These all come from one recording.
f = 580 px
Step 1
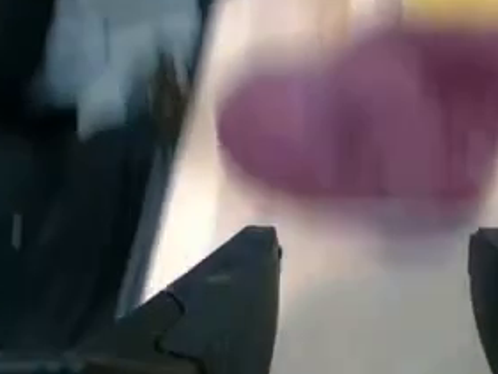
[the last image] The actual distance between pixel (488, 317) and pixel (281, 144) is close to 287 millimeters.
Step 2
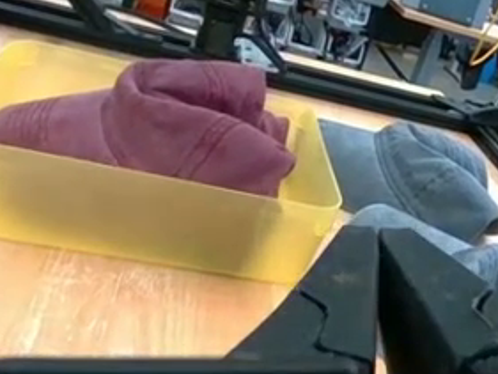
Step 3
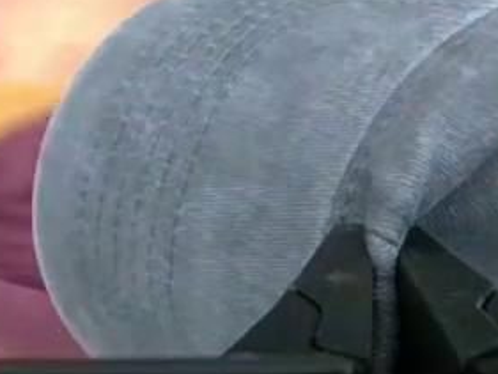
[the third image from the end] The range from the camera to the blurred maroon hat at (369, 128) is 309 millimeters.
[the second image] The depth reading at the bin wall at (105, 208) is 354 millimeters.
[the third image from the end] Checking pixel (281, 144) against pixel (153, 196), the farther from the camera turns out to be pixel (153, 196).
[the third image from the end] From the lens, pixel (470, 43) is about 332 millimeters away.
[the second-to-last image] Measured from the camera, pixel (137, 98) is 376 millimeters away.
